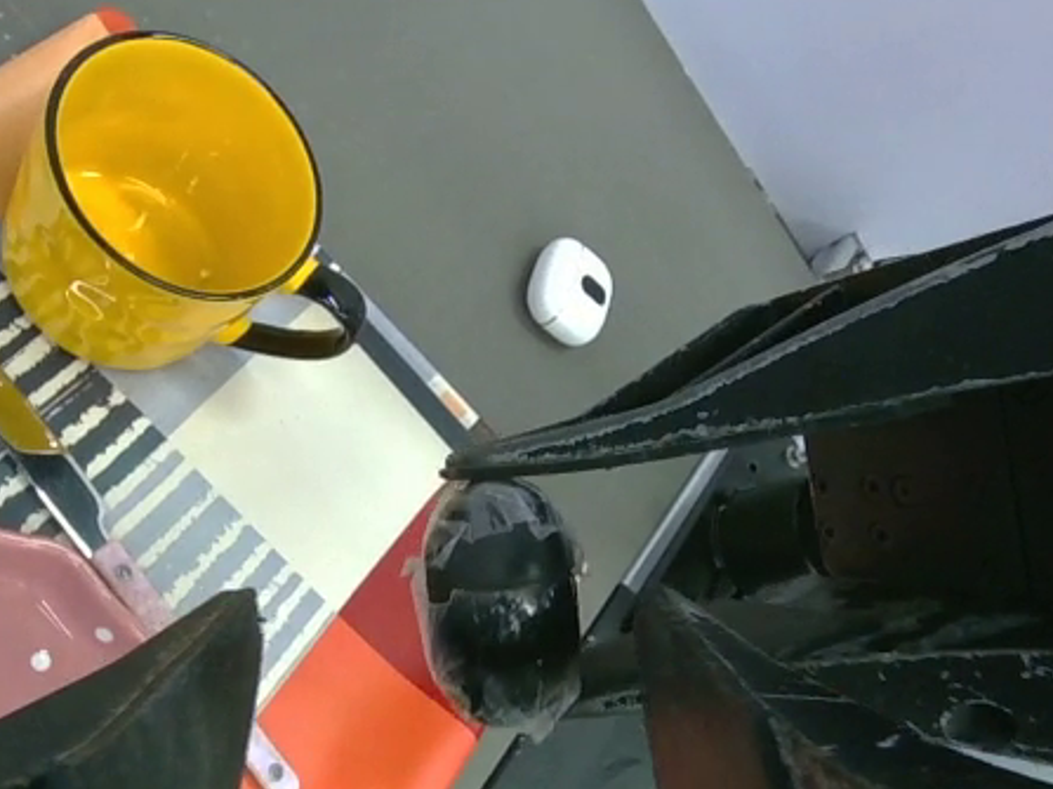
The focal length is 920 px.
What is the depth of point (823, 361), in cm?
13.7
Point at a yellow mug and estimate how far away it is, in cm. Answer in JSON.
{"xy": [168, 191], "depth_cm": 35.6}
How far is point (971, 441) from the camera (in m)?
0.155
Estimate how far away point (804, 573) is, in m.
0.464
